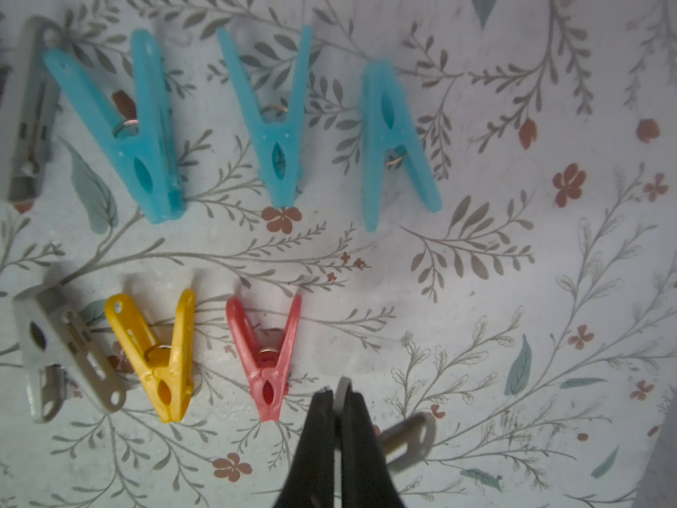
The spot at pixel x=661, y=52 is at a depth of 11.6 centimetres.
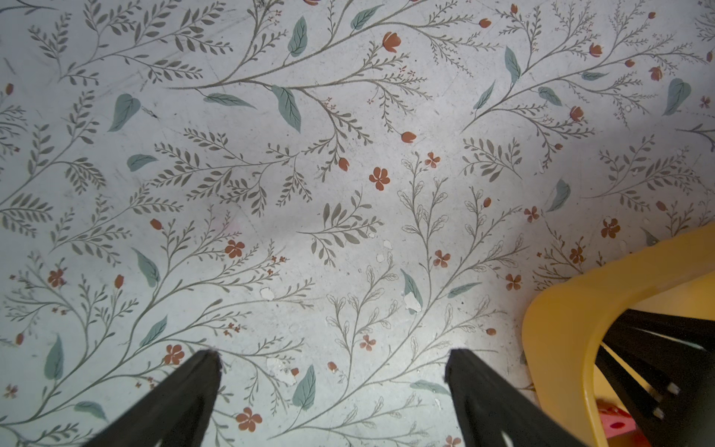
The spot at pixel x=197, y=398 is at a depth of 8.0 centimetres.
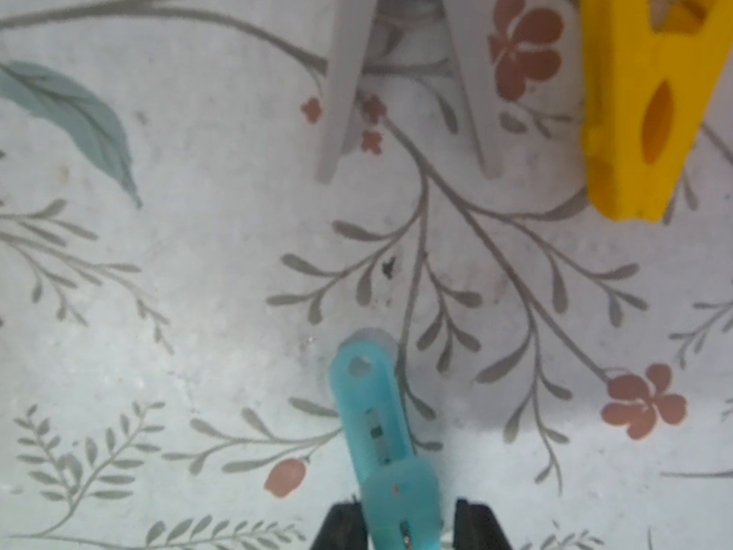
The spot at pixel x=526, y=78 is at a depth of 8.3 centimetres.
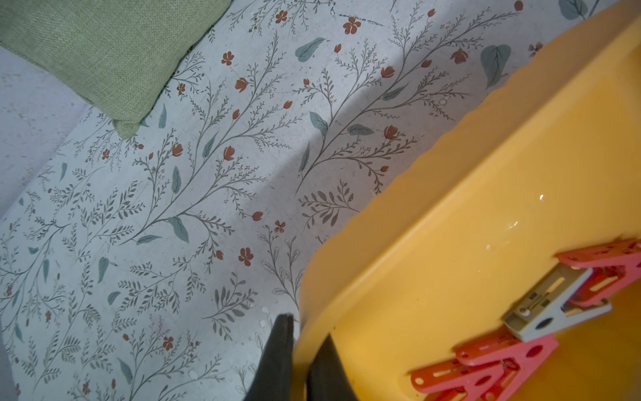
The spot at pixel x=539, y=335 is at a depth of 12.4 centimetres.
